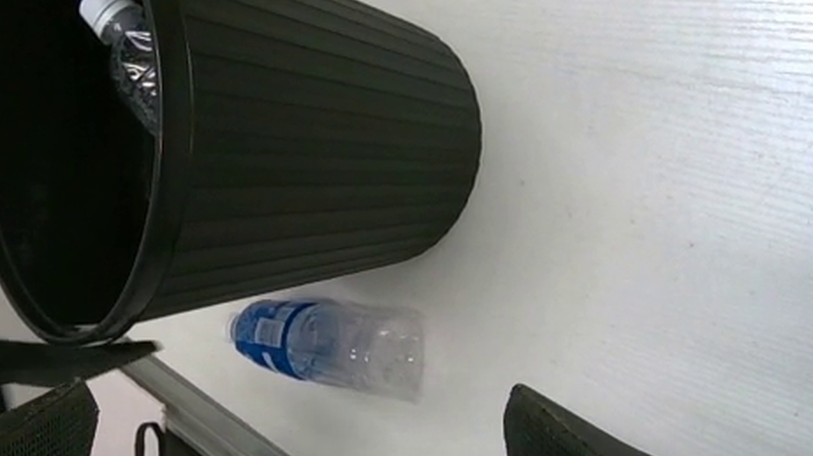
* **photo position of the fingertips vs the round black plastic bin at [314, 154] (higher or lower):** lower
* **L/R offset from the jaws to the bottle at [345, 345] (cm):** right 2.0
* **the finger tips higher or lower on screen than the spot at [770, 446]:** higher
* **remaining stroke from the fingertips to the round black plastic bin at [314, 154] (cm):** 20.5
